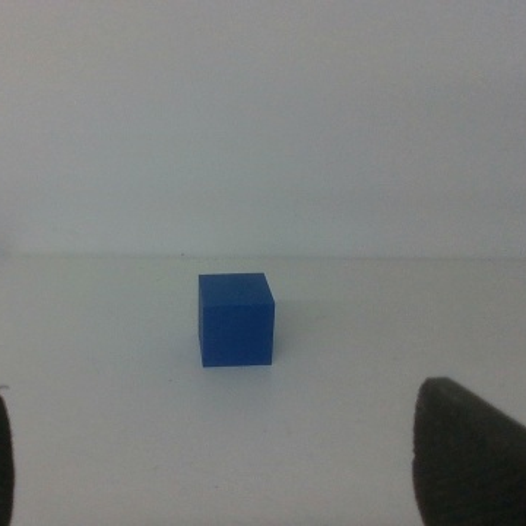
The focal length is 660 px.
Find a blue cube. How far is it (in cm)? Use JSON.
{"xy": [235, 297], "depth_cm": 44.9}
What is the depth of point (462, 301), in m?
0.553
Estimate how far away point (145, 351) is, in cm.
48.5
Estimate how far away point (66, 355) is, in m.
0.481
